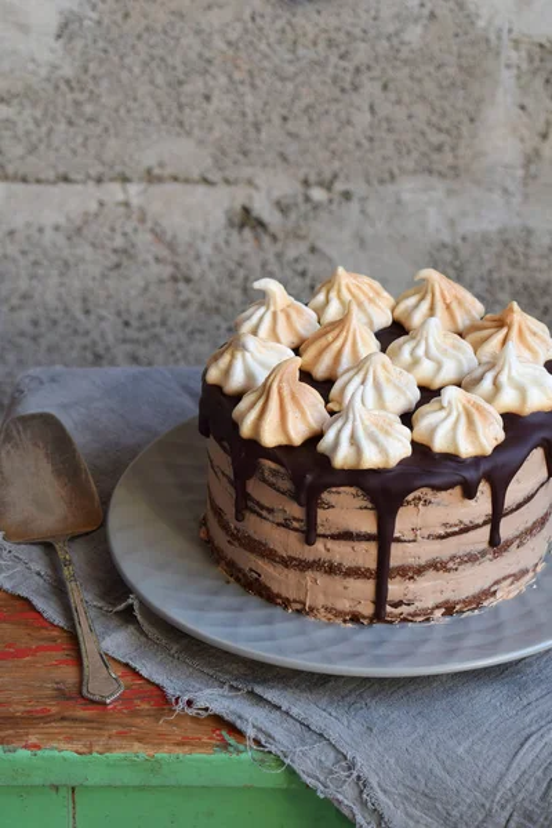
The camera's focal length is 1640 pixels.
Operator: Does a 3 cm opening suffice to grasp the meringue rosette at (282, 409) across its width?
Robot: no
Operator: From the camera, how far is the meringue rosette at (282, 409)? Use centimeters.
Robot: 79.2 cm or so.
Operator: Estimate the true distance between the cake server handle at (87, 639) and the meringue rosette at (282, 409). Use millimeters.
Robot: 147 mm
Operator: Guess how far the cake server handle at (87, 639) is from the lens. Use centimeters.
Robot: The camera is 79.7 cm from the cake server handle at (87, 639).
